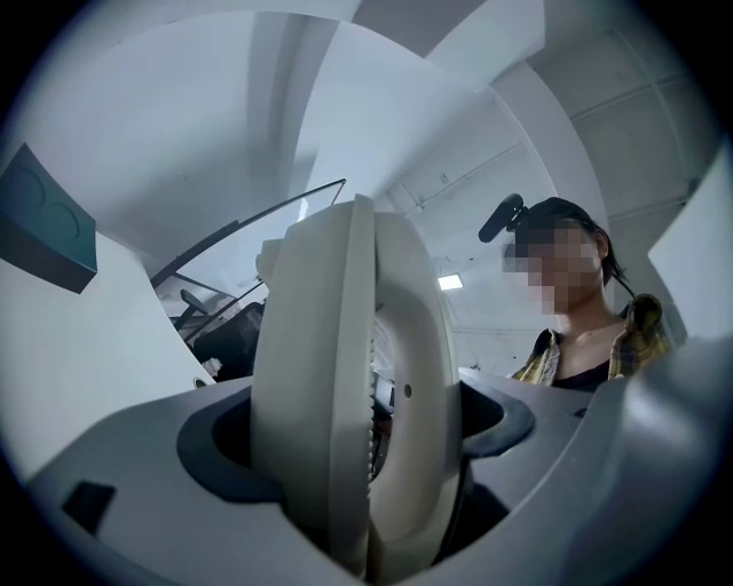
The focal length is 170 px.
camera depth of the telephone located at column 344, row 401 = 0.06 metres.
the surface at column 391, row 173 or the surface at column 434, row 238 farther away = The surface at column 434, row 238.
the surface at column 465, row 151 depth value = 1.27 metres.
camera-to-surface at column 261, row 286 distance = 1.69 metres.
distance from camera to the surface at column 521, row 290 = 1.79 metres.
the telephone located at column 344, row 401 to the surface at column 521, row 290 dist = 2.66 metres.
